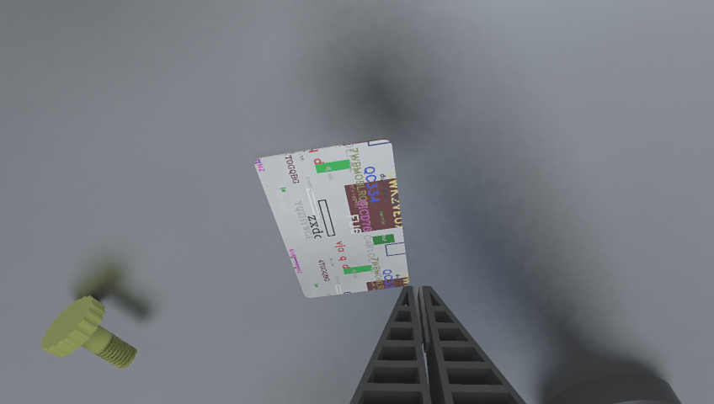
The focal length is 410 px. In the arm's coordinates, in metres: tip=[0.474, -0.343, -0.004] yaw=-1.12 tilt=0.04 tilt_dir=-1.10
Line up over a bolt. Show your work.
Bolt: at (86, 334)
Spot straight below the gripper: (400, 199)
Error right in the image ≈ -0.146 m
Error up in the image ≈ -0.058 m
Image right, in the arm's axes = (cos(yaw), sin(yaw)) = (cos(-1.12), sin(-1.12)) = (0.436, -0.900)
Image up, in the arm's axes = (-sin(yaw), cos(yaw)) = (0.900, 0.436)
Move = error right × image right + error up × image up = -0.146 × (0.436, -0.900) + (-0.058) × (0.900, 0.436) = (-0.116, 0.106) m
Target = tip + move = (0.474, -0.343) + (-0.116, 0.106) = (0.358, -0.237) m
Length of the move = √((-0.116)² + 0.106²) = 0.157 m
Lined up already (within 0.02 m)? 0.157 ≥ 0.02, so no
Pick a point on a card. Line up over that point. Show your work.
Card: at (338, 216)
Spot straight below the gripper: (400, 199)
Error right in the image ≈ -0.026 m
Error up in the image ≈ -0.008 m
Image right, in the arm's axes = (cos(yaw), sin(yaw)) = (cos(-1.12), sin(-1.12)) = (0.436, -0.900)
Image up, in the arm's axes = (-sin(yaw), cos(yaw)) = (0.900, 0.436)
Move = error right × image right + error up × image up = -0.026 × (0.436, -0.900) + (-0.008) × (0.900, 0.436) = (-0.019, 0.020) m
Target = tip + move = (0.474, -0.343) + (-0.019, 0.020) = (0.455, -0.323) m
Length of the move = √((-0.019)² + 0.020²) = 0.028 m
Lined up already (within 0.02 m)? 0.028 ≥ 0.02, so no
